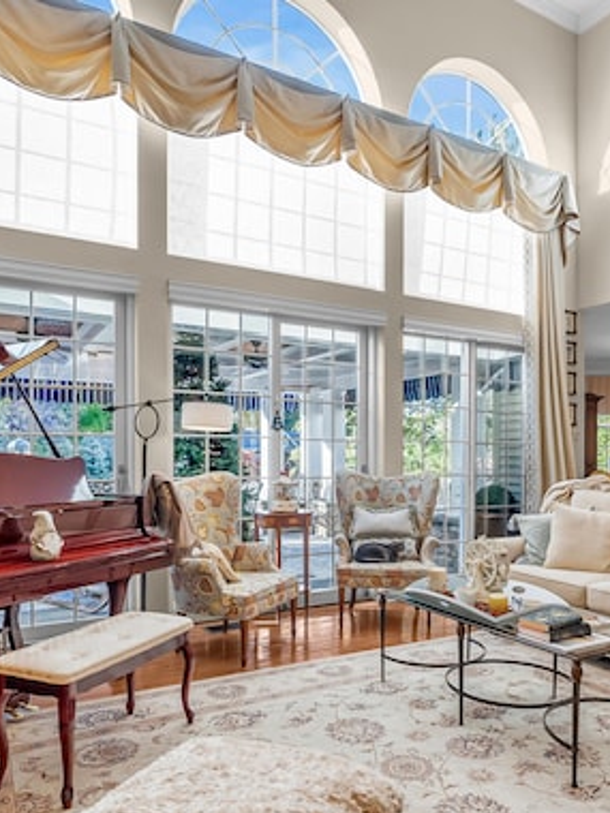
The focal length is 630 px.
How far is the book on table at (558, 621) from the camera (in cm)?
239.8
